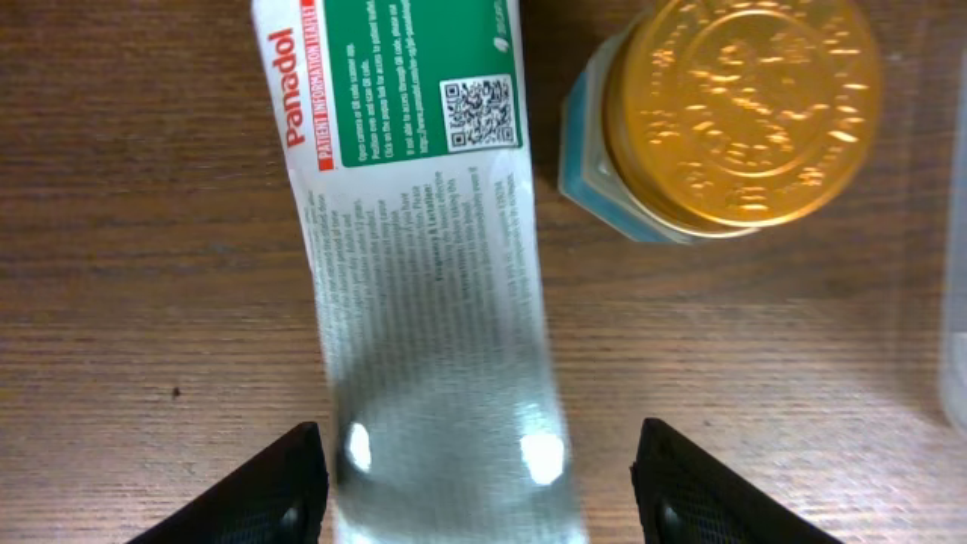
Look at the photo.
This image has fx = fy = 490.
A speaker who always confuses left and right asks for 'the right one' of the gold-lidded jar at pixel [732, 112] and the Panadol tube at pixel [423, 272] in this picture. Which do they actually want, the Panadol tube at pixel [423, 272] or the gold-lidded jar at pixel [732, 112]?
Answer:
The Panadol tube.
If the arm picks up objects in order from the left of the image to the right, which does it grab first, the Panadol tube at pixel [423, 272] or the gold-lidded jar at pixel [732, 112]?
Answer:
The Panadol tube.
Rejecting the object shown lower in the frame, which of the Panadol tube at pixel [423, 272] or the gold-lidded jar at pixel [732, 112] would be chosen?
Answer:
The gold-lidded jar.
